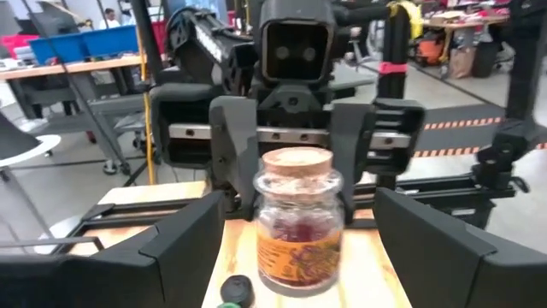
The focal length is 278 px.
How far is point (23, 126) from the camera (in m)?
2.78
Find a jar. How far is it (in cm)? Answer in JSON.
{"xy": [295, 227], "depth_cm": 11.0}
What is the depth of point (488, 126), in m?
2.56
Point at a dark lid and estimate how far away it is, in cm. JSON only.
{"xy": [232, 290], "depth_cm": 36.5}
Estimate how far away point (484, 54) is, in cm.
382.1
